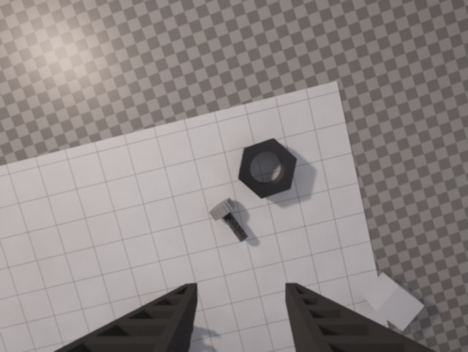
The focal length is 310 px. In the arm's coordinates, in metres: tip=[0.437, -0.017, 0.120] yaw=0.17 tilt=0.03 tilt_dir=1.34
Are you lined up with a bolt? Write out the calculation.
Bolt: at (230, 220)
Where the gripper would land: (238, 211)
Error right in the image ≈ -0.007 m
Error up in the image ≈ -0.004 m
Image right, in the arm's axes = (cos(yaw), sin(yaw)) = (cos(0.17), sin(0.17)) = (0.986, 0.169)
Image up, in the arm's axes = (-sin(yaw), cos(yaw)) = (-0.169, 0.986)
Move = error right × image right + error up × image up = -0.007 × (0.986, 0.169) + (-0.004) × (-0.169, 0.986) = (-0.006, -0.005) m
Goal = tip + move = (0.437, -0.017) + (-0.006, -0.005) = (0.431, -0.022) m
Length of the move = √((-0.006)² + (-0.005)²) = 0.008 m
Lined up (within 0.02 m)? 0.008 < 0.02, so yes
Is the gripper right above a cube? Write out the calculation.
Cube: at (393, 301)
Where the gripper would land: (238, 211)
Error right in the image ≈ 0.111 m
Error up in the image ≈ -0.063 m
Image right, in the arm's axes = (cos(yaw), sin(yaw)) = (cos(0.17), sin(0.17)) = (0.986, 0.169)
Image up, in the arm's axes = (-sin(yaw), cos(yaw)) = (-0.169, 0.986)
Move = error right × image right + error up × image up = 0.111 × (0.986, 0.169) + (-0.063) × (-0.169, 0.986) = (0.120, -0.043) m
Goal = tip + move = (0.437, -0.017) + (0.120, -0.043) = (0.557, -0.060) m
Length of the move = √(0.120² + (-0.043)²) = 0.127 m
Lined up (within 0.02 m)? 0.127 ≥ 0.02, so no
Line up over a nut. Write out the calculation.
Nut: at (279, 180)
Where the gripper would land: (238, 211)
Error right in the image ≈ 0.030 m
Error up in the image ≈ 0.026 m
Image right, in the arm's axes = (cos(yaw), sin(yaw)) = (cos(0.17), sin(0.17)) = (0.986, 0.169)
Image up, in the arm's axes = (-sin(yaw), cos(yaw)) = (-0.169, 0.986)
Move = error right × image right + error up × image up = 0.030 × (0.986, 0.169) + 0.026 × (-0.169, 0.986) = (0.025, 0.031) m
Goal = tip + move = (0.437, -0.017) + (0.025, 0.031) = (0.462, 0.014) m
Length of the move = √(0.025² + 0.031²) = 0.040 m
Lined up before the move (within 0.02 m)? 0.040 ≥ 0.02, so no
